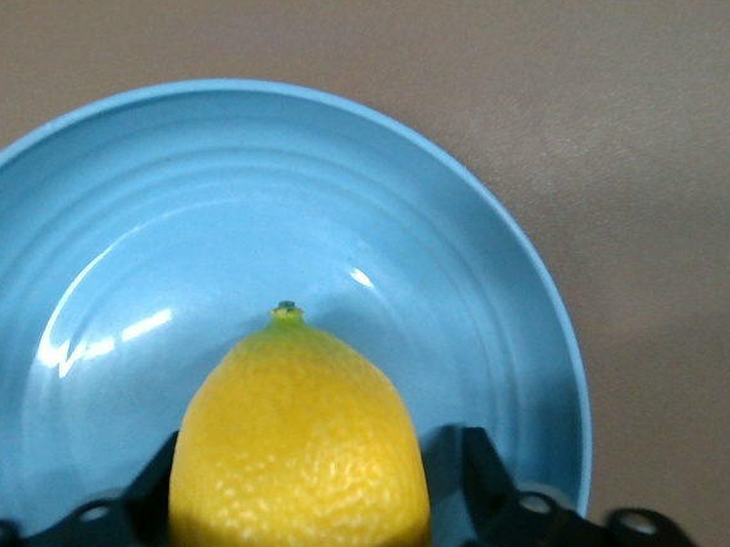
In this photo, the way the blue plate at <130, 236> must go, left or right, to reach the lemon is right.
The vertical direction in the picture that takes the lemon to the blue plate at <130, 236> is up.
